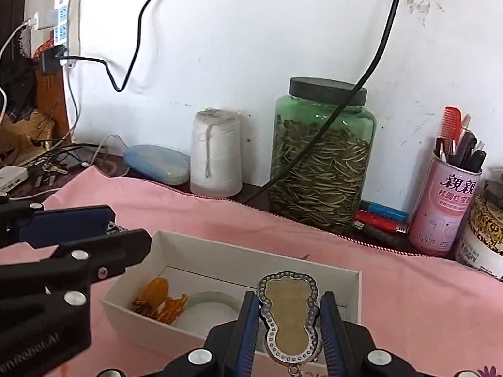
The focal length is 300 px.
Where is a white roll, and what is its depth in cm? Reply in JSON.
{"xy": [216, 137], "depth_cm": 35.3}
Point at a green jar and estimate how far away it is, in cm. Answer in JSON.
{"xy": [318, 194], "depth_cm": 32.0}
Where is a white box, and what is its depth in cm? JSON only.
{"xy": [194, 263], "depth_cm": 26.8}
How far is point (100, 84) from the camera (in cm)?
44.3
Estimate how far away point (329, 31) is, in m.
0.297
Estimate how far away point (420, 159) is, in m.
0.345
